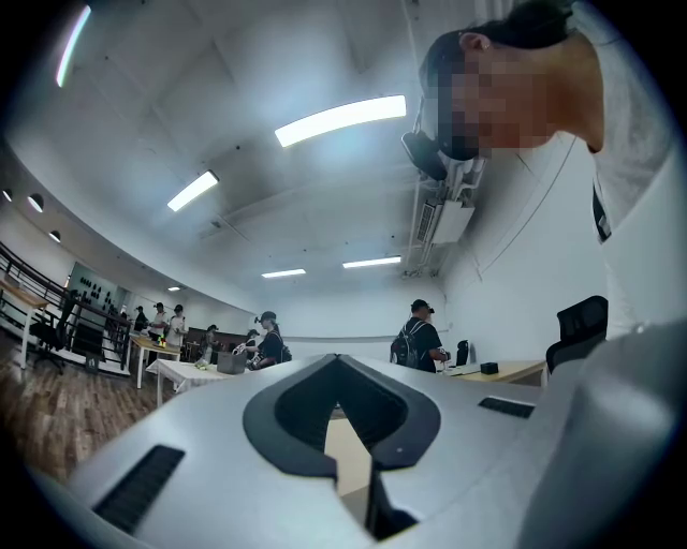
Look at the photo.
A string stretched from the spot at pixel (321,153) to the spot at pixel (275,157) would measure 27.8 inches.
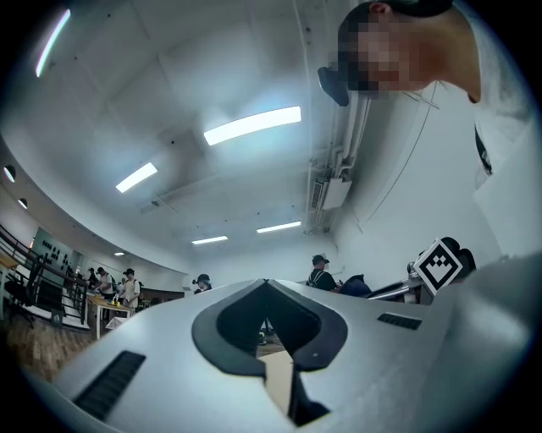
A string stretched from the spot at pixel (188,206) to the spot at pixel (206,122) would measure 89.1 inches.
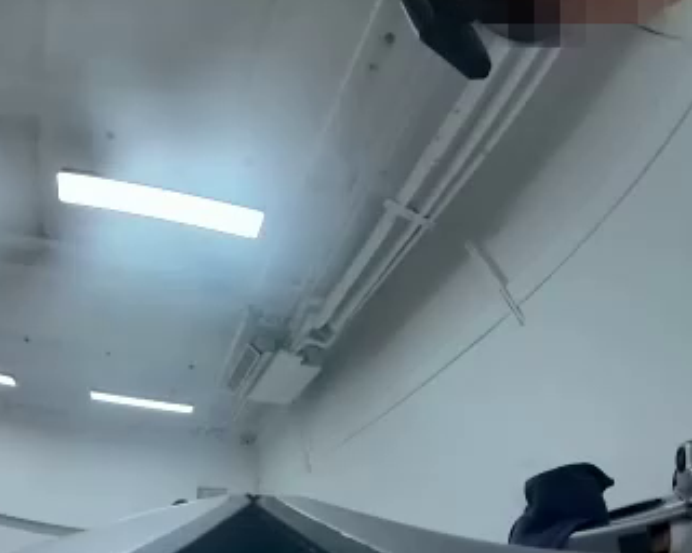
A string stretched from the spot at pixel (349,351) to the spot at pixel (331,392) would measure 19.7 inches.
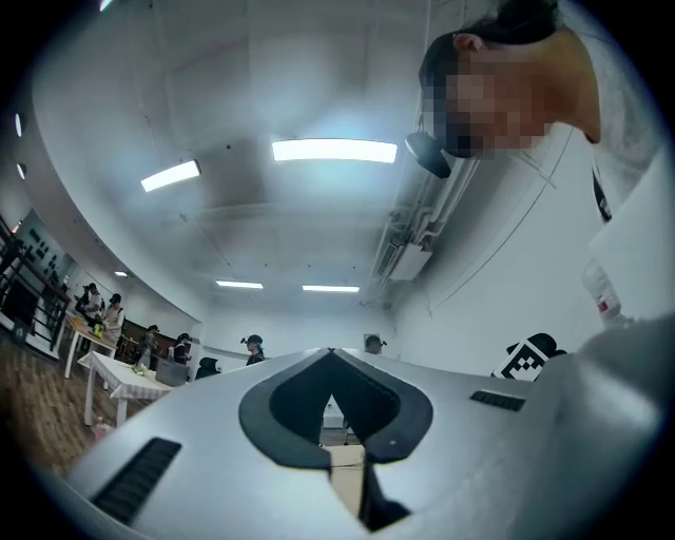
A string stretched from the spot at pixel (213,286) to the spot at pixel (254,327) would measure 78.5 inches.
